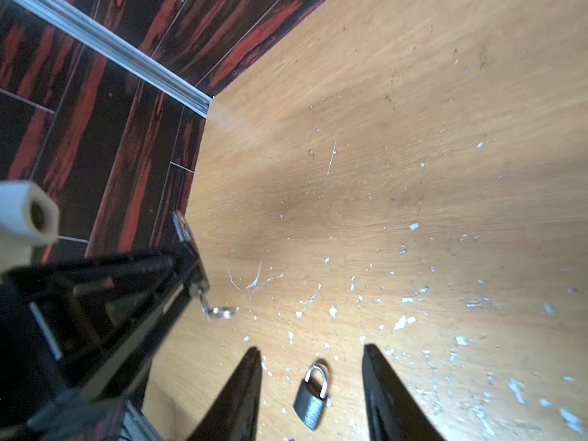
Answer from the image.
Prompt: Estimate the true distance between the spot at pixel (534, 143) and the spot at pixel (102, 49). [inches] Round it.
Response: approx 32 inches

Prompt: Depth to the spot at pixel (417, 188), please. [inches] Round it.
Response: It's roughly 9 inches from the lens.

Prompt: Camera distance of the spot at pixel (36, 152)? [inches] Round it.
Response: The spot at pixel (36, 152) sits about 20 inches away.

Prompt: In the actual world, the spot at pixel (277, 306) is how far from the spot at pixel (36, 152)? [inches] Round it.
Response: Approximately 22 inches.

